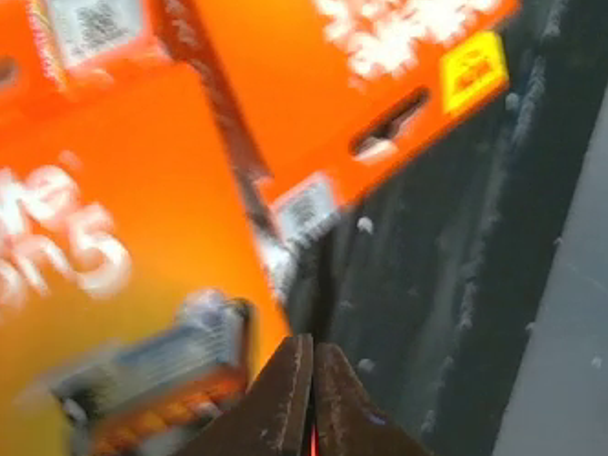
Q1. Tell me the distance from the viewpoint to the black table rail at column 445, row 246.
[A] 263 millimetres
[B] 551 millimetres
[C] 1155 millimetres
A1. [A]

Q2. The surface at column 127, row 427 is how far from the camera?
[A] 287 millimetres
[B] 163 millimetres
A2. [B]

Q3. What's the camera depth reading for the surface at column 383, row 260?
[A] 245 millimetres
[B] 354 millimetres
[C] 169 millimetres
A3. [A]

